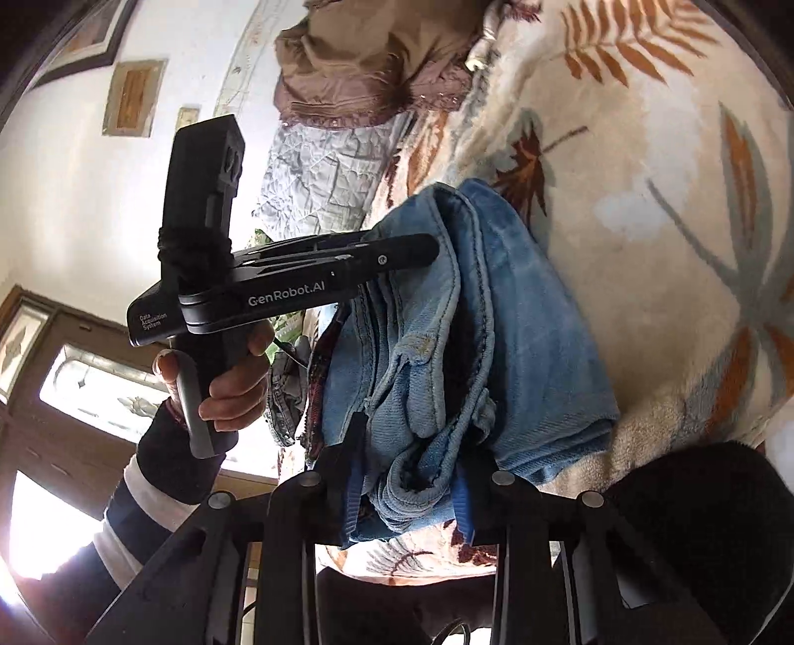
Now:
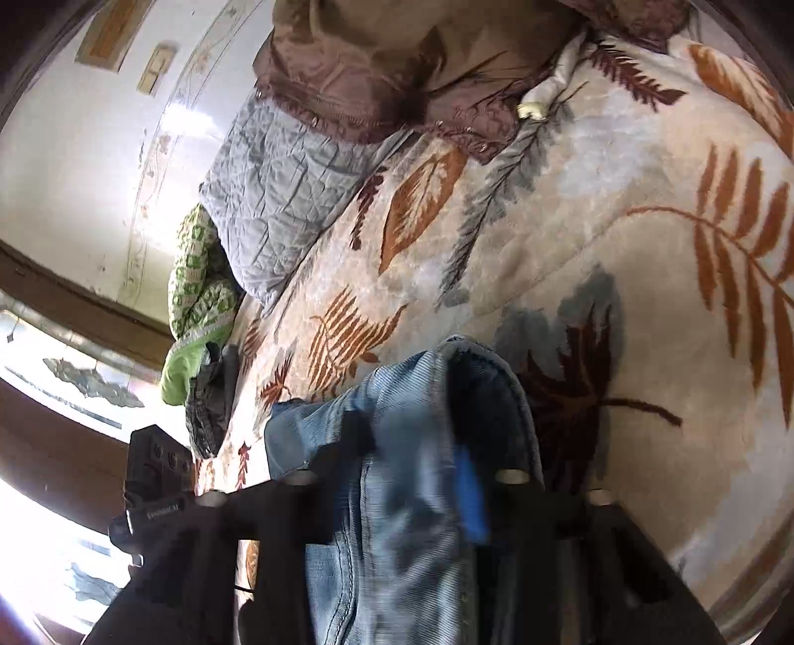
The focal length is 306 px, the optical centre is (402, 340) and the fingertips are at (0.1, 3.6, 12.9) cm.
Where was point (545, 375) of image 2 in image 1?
[506, 171]
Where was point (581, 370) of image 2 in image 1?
[525, 154]
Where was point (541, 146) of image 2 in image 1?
[486, 80]
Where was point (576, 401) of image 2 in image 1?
[527, 167]
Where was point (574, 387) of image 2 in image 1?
[524, 163]
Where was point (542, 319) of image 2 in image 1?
[499, 151]
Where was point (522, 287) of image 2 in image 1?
[485, 144]
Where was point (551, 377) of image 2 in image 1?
[510, 169]
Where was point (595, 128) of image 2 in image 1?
[512, 51]
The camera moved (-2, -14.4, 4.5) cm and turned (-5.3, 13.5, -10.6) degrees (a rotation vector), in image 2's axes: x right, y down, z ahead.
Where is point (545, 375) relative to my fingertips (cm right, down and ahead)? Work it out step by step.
Same point in image 1: (506, 171)
Lens distortion: too large to triangulate
Depth ≈ 14.3 cm
Right of the camera ≈ 7.2 cm
Down from the camera ≈ 1.8 cm
Offset = (right, down, depth) - fingertips = (7.2, 1.8, 14.3) - (0.1, 3.6, 12.9) = (7.1, -1.8, 1.4) cm
Is that point where the fingertips would close? no
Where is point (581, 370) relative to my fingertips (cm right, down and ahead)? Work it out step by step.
Same point in image 1: (525, 154)
Lens distortion: too large to triangulate
Depth ≈ 12.9 cm
Right of the camera ≈ 8.6 cm
Down from the camera ≈ 1.4 cm
Offset = (right, down, depth) - fingertips = (8.6, 1.4, 12.9) - (0.1, 3.6, 12.9) = (8.5, -2.2, 0.0) cm
Is that point where the fingertips would close? no
